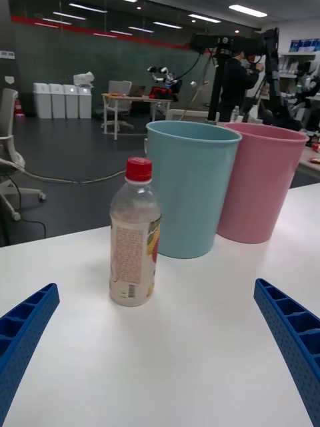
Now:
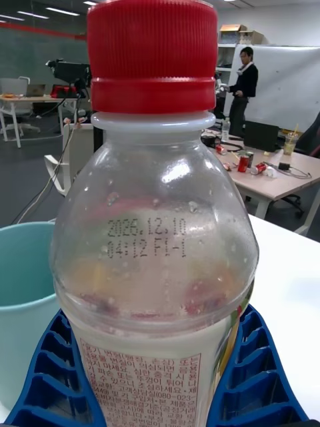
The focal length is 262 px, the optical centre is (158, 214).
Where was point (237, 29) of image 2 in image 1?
out of view
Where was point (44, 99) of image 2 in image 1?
[142, 99]
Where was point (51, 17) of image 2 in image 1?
[156, 30]
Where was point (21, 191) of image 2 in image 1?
[115, 173]
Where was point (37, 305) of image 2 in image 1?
[213, 141]
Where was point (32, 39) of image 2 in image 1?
[138, 48]
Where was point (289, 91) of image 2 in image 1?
out of view
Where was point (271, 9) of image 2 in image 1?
out of view
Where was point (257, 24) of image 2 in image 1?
out of view
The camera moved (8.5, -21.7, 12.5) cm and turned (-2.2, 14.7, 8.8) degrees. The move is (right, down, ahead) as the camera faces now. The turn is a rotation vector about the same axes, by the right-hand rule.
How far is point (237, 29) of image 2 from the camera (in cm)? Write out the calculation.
In image 1: out of view, so can't triangulate
Depth ≈ 606.4 cm
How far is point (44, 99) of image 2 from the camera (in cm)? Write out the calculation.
In image 1: (142, 99)
Lens distortion: small
Without the rotation = (142, 99) rotated by (2.2, -14.7, -8.8) degrees = (51, 89)
Disparity in y = 89 - 99 = -10 px
Pixels from centre = 89 - 214 = -125 px
Depth = (focal length × move down - pixels from centre × move ahead) / disparity = (262 × (-21.7) - (-125) × 12.5) / (-10) = (-5685.4 - (-1562.5)) / (-10) = -4122.9 / (-10) = 412.3 cm
